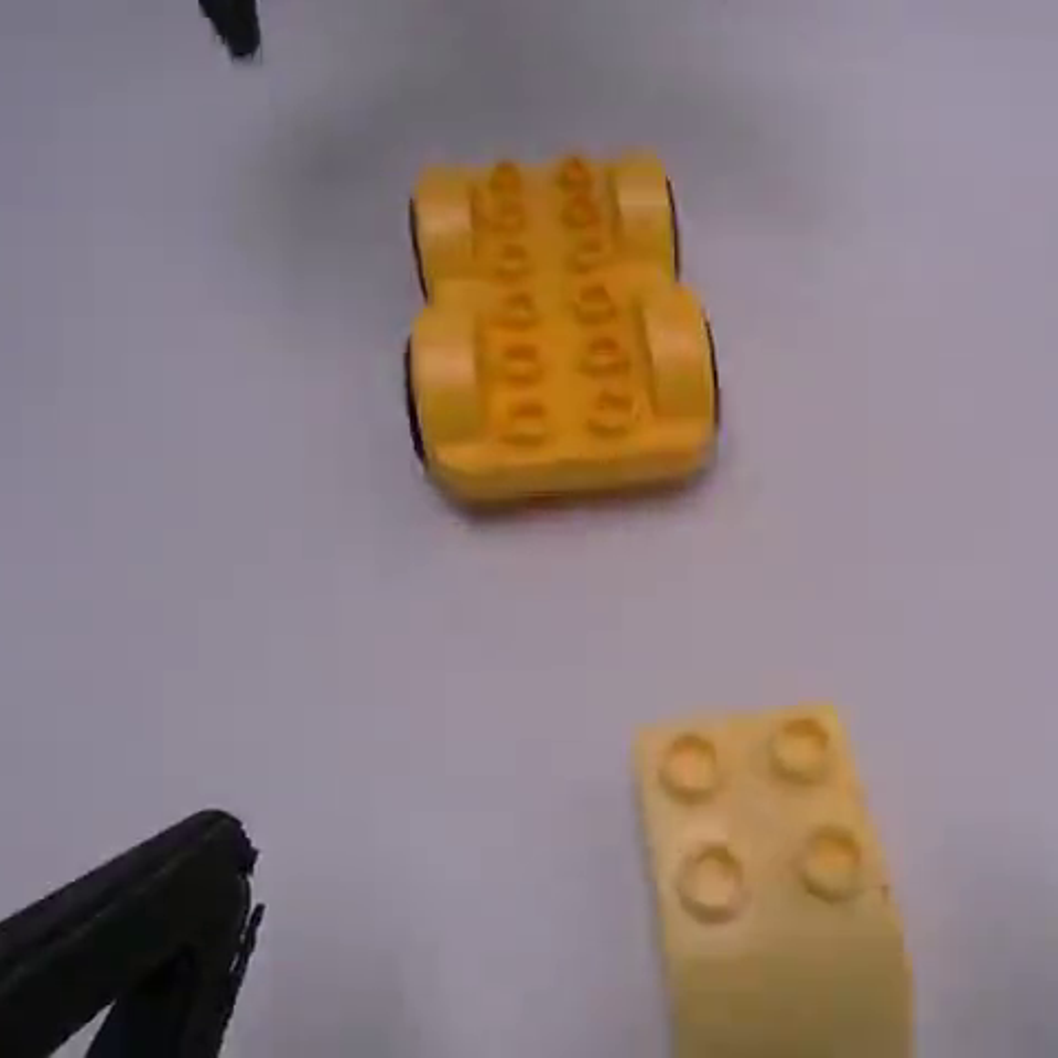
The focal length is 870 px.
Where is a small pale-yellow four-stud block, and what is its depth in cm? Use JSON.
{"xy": [790, 970], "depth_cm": 11.0}
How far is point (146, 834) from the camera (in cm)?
14.0
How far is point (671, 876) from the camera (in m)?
0.115
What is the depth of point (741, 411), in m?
0.195
